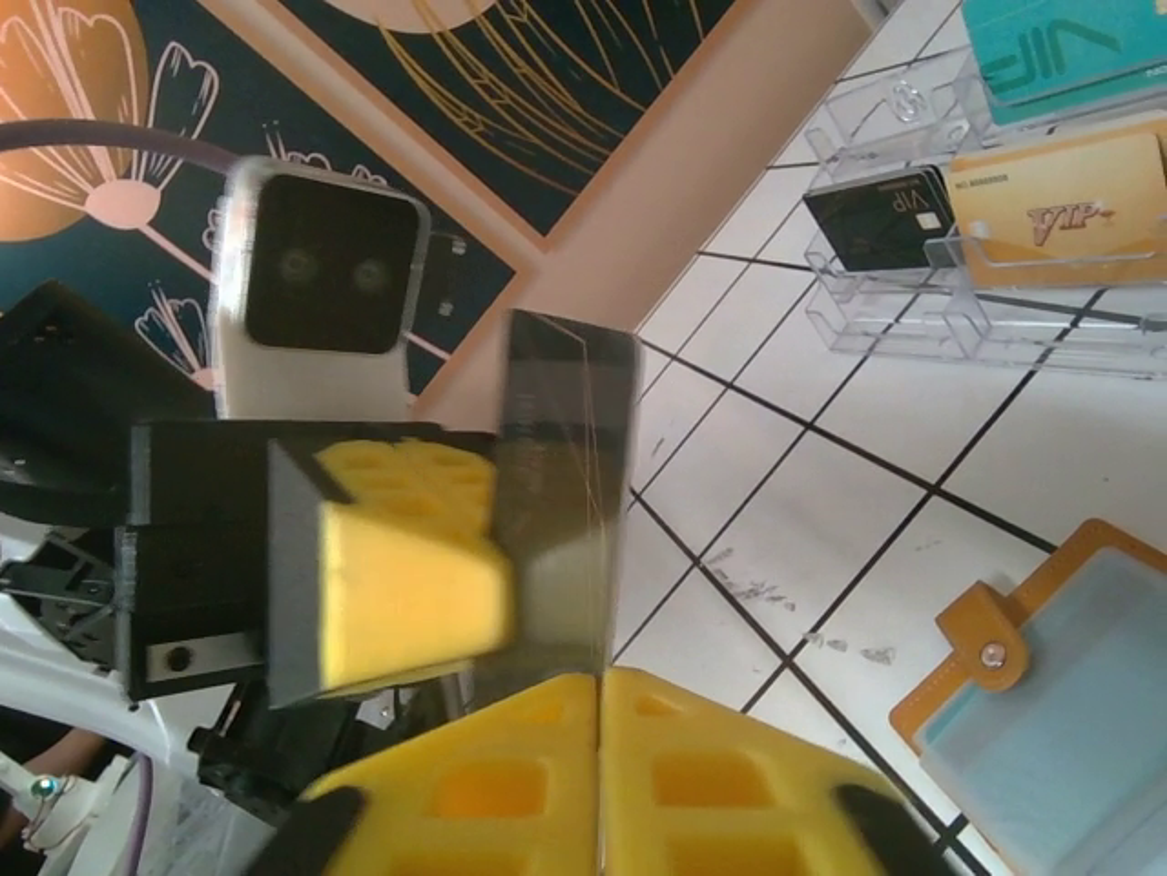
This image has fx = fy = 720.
If you stood opposite the camera facing the lens, which side is the black VIP credit card at pixel (877, 219) on, right or left? left
Which border of the image, left or right, is farther from the black VIP credit card at pixel (877, 219)? left
